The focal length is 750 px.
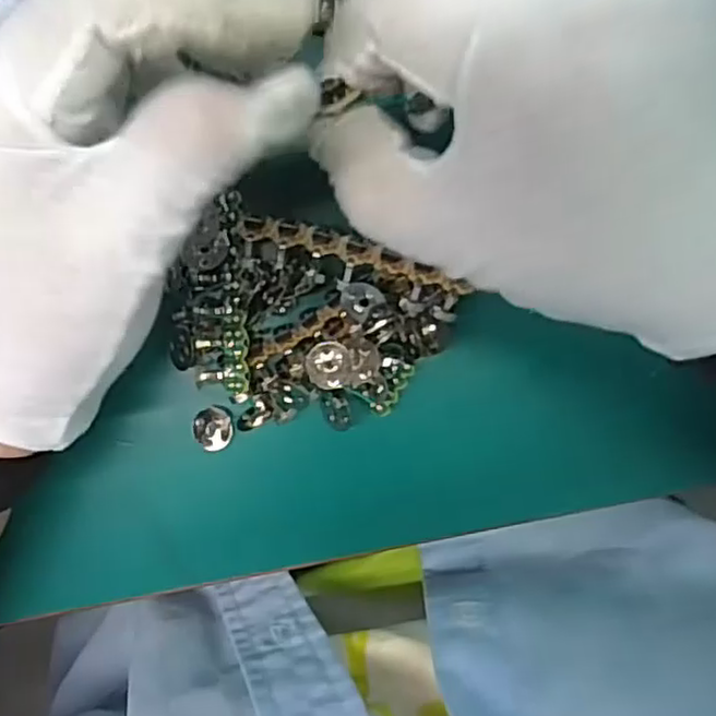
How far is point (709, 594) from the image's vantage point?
0.250m

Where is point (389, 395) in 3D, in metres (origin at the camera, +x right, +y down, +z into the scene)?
(0.008, 0.014, 0.262)

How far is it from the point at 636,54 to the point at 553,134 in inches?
0.73

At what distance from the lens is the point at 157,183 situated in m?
0.152

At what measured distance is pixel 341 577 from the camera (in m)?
0.295

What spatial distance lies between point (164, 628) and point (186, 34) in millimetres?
211

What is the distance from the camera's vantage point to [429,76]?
0.157 meters

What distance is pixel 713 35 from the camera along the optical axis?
0.151 m

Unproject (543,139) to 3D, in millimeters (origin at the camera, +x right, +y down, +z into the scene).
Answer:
(33, -41, 151)

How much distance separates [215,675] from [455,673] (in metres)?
0.076

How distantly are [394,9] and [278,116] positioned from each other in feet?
0.103

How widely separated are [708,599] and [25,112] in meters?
0.238

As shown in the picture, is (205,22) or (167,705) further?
(167,705)

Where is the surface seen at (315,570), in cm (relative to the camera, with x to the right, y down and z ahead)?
(-1.9, 8.7, 29.9)

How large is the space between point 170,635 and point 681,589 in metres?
0.173

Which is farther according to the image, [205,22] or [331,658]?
[331,658]

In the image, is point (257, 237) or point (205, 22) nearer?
point (205, 22)

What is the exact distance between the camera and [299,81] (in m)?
0.153

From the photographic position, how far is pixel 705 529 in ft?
0.946

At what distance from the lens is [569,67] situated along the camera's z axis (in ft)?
0.474

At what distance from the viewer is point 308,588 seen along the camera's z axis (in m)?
0.292
